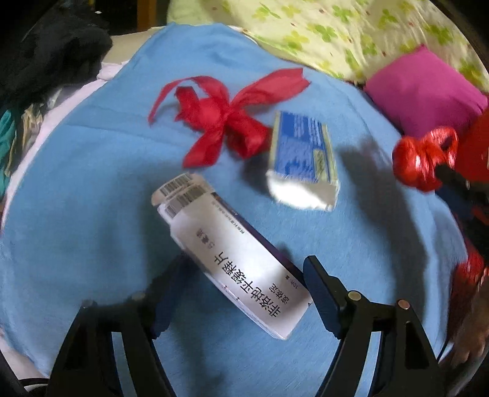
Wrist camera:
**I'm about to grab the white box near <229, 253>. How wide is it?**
1.5 inches

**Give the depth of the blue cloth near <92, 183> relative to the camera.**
5.5 inches

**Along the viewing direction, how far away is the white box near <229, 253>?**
4.0 inches

